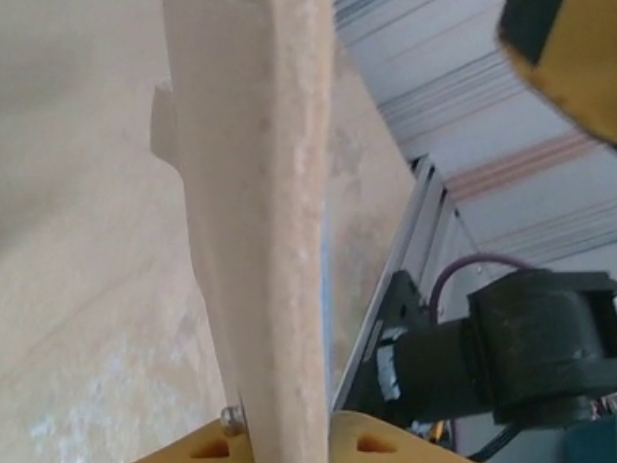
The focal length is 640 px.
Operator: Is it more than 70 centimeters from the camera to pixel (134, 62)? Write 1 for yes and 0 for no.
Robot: 0
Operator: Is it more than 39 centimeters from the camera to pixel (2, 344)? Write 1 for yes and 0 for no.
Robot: 0
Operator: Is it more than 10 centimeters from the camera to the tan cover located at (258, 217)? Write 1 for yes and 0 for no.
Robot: 0
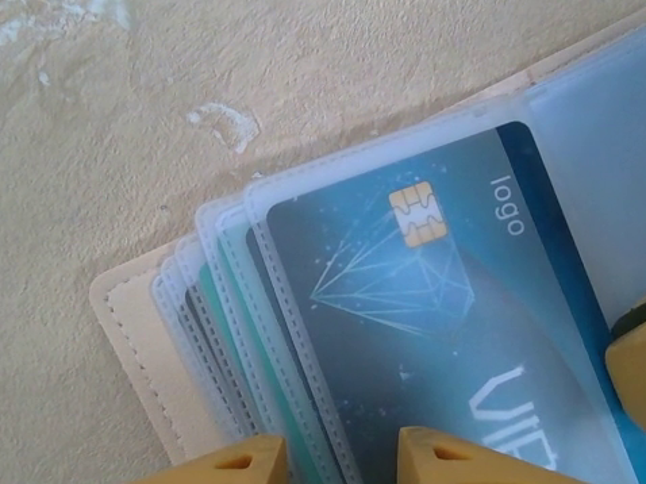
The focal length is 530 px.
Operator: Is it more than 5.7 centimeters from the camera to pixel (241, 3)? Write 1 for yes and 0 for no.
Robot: 1
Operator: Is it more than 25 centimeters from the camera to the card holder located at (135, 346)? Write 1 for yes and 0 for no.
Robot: 0
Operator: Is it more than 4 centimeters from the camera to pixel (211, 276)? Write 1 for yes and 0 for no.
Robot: 1
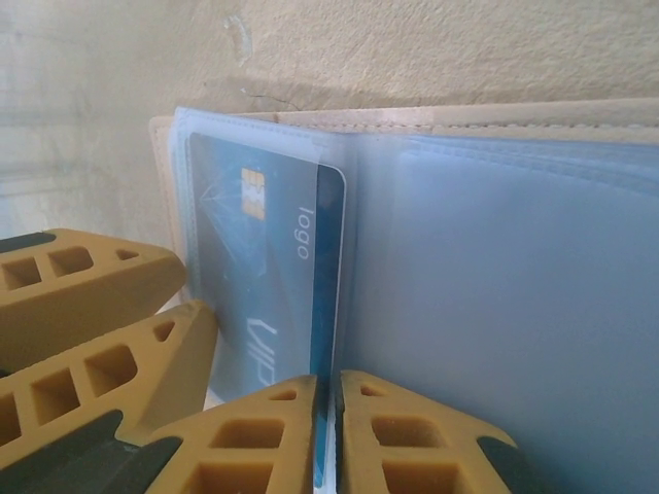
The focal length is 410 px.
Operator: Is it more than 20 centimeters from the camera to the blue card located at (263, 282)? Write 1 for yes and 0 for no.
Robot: 0
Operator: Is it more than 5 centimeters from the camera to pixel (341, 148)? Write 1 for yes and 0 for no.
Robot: 1
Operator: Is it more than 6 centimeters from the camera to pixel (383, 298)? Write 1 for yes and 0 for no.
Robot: 1
